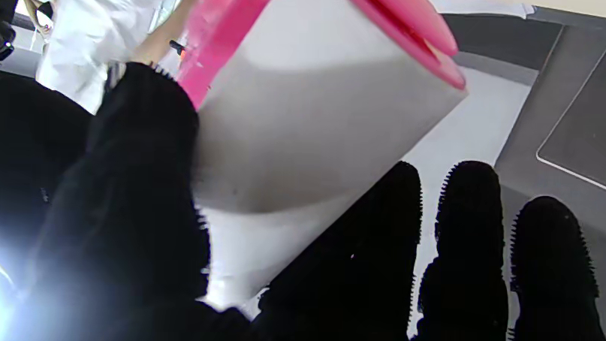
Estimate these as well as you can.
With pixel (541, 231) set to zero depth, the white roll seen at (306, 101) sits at -0.023 meters.
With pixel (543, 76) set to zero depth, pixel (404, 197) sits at -0.350 meters.
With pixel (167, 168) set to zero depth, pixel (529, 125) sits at 0.398 meters.
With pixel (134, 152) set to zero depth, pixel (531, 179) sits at 0.381 meters.
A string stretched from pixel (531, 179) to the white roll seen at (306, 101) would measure 0.451 meters.
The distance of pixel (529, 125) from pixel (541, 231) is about 0.422 meters.
